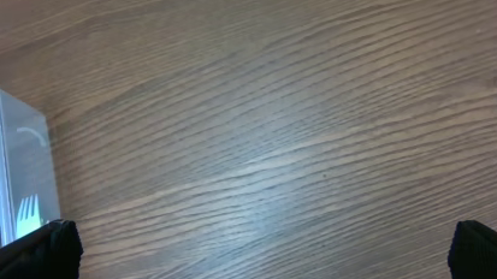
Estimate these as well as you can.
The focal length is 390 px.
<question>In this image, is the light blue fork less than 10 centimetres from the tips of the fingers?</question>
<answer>No.</answer>
